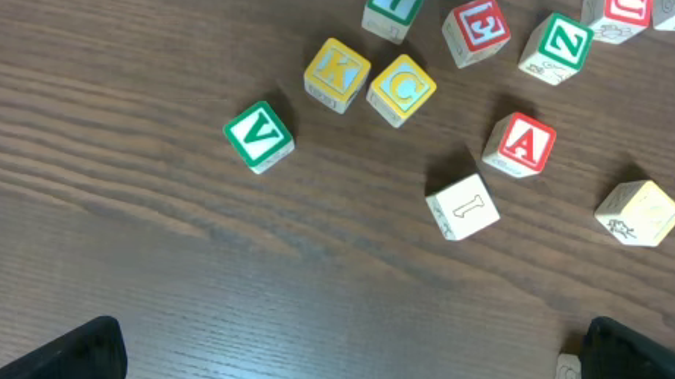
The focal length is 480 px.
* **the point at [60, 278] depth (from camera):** 293 mm.
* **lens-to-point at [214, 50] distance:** 309 mm.
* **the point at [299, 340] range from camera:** 296 mm.
